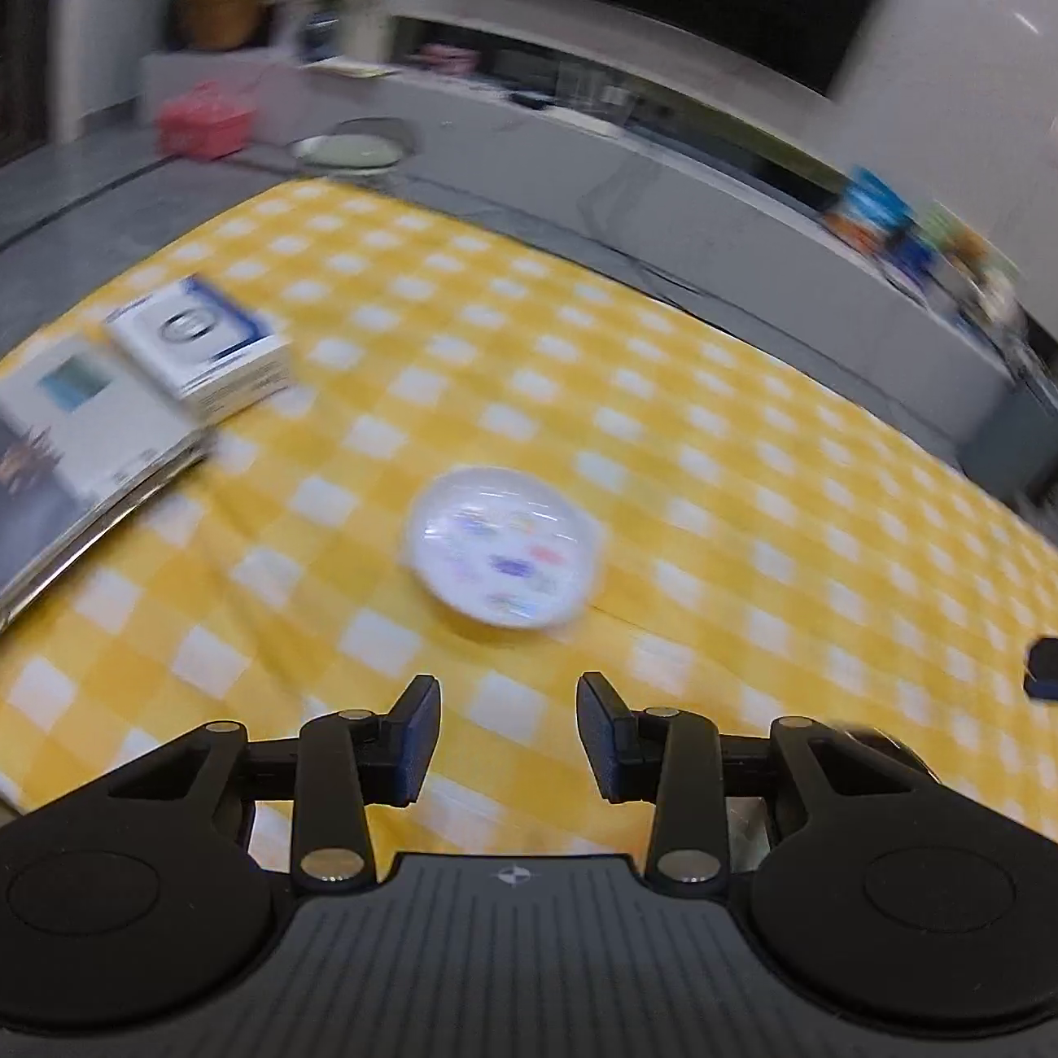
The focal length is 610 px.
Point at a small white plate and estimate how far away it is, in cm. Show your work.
Position in the image: (498, 545)
Endpoints: (414, 503), (590, 590)
Apparent span = √((590 - 414)² + (590 - 503)²) = 196 px
Physical span ≈ 9.7 cm
Distance from the camera = focal length × physical span / apparent span = 610 × 9.7 / 196 = 30.2 cm
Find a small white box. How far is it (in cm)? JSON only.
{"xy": [208, 351], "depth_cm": 29.5}
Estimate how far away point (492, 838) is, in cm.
21.9
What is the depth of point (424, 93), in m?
1.330
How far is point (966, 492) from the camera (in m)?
0.521
